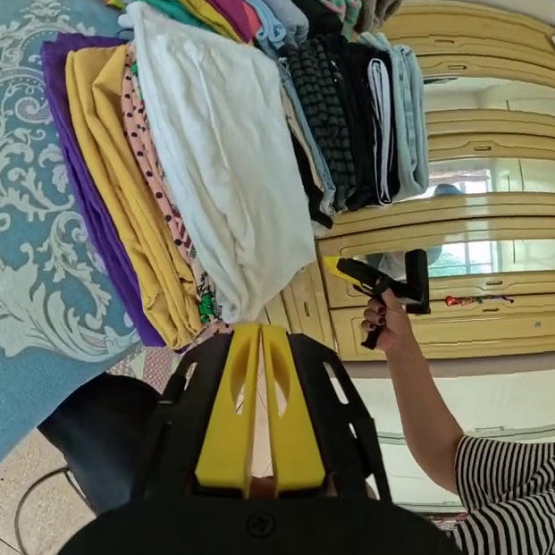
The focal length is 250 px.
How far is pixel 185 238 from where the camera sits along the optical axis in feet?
0.913

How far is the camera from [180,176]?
0.264 m

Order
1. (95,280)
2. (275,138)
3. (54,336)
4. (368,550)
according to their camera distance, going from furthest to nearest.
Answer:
(275,138), (95,280), (54,336), (368,550)

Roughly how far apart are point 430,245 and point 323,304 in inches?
34.37

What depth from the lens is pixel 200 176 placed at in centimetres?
28.5

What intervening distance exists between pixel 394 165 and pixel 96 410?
788mm

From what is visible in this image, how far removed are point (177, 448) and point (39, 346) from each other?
0.225 metres

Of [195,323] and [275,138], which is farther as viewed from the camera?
[275,138]

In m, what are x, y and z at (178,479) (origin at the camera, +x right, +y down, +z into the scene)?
(-0.026, 0.052, 0.048)

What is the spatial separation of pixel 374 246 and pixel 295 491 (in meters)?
1.680

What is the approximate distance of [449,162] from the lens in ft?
4.009

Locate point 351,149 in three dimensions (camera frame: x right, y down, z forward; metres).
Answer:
(0.198, -0.349, 0.633)

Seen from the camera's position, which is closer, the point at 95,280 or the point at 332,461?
the point at 332,461

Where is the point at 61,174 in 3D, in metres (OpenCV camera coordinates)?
(-0.239, -0.135, 0.215)

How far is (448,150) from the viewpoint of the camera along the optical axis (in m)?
1.199

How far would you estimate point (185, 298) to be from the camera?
0.284 meters

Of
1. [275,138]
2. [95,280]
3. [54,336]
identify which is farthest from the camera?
[275,138]

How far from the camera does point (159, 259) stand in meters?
0.260

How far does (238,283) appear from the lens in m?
0.300

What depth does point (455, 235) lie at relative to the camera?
1364 millimetres

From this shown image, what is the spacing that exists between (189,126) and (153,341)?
27.0 centimetres

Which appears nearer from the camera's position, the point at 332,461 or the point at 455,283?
the point at 332,461

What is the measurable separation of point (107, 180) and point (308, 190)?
0.525m
